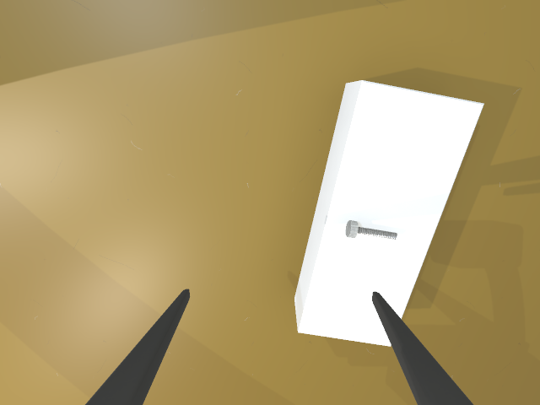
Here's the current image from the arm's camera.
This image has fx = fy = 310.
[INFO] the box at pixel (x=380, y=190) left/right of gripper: Right
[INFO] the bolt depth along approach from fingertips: 5 centimetres
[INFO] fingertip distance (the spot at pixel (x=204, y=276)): 12 centimetres
